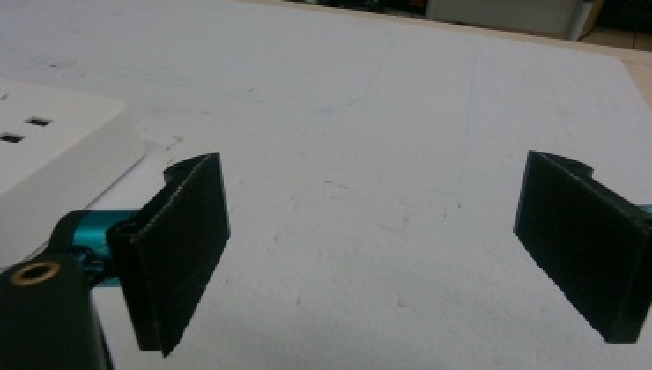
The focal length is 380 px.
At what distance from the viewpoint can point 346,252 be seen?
161mm

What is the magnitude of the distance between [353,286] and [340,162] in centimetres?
7.9

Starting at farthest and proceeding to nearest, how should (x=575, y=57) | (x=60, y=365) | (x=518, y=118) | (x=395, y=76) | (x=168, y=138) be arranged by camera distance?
(x=575, y=57) → (x=395, y=76) → (x=518, y=118) → (x=168, y=138) → (x=60, y=365)

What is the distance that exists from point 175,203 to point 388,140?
0.535 feet

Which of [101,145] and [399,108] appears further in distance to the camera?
[399,108]

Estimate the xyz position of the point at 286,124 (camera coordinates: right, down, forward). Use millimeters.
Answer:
(-24, -37, 237)

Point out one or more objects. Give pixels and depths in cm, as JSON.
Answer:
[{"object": "power strip", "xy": [30, 173], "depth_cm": 15.0}]

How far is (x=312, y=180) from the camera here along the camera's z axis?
7.73 inches

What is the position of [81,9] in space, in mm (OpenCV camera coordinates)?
(-248, -179, 403)

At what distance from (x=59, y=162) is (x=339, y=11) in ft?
1.11

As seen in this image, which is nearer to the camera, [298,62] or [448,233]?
[448,233]

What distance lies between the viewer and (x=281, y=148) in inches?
8.57

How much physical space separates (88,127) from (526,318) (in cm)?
19.8

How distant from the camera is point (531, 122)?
0.803 feet

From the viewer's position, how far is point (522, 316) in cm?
13.8

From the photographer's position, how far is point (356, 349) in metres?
0.13

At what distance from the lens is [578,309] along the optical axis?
81 mm

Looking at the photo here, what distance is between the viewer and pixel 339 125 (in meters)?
0.24
